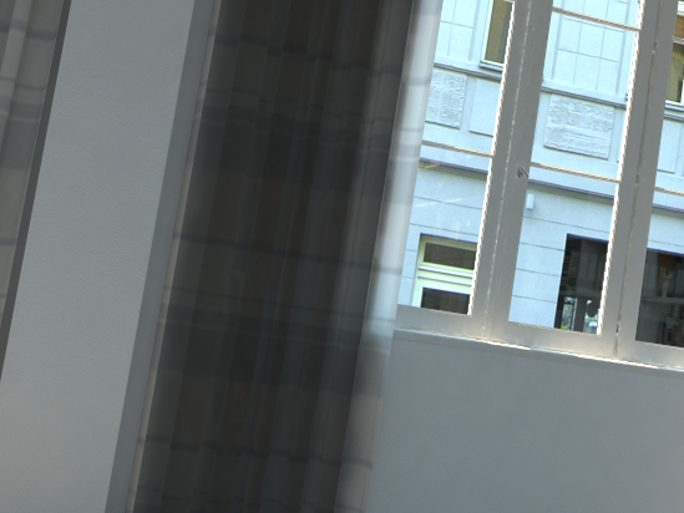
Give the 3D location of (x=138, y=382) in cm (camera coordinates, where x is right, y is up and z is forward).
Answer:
(-66, -41, 366)

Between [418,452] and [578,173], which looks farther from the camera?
[578,173]

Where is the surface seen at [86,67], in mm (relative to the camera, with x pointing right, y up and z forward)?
(-803, 596, 3503)

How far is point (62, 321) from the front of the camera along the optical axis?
3.49m

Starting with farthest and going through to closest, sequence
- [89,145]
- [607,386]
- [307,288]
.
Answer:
[607,386]
[307,288]
[89,145]

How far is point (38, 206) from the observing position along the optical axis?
347 centimetres

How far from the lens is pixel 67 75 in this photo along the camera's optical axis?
349 centimetres

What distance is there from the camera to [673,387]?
4.15m

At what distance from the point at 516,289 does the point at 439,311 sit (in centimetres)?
32

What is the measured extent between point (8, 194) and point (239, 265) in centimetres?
77

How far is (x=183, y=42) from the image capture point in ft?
11.7

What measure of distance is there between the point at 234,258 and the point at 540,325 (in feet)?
3.93

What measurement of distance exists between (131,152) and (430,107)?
3.69 feet

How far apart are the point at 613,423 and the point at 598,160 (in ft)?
3.27

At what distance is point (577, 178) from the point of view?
417 centimetres

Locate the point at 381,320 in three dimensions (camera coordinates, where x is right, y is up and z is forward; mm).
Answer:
(139, -221, 3833)

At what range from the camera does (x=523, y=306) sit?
4112 millimetres

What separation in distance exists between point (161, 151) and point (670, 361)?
2119 millimetres

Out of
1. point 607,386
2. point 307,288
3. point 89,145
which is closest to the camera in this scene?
point 89,145

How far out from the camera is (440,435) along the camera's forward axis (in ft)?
12.9

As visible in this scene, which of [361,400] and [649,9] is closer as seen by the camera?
[361,400]

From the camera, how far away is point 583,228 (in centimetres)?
417

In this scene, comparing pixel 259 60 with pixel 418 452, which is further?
pixel 418 452
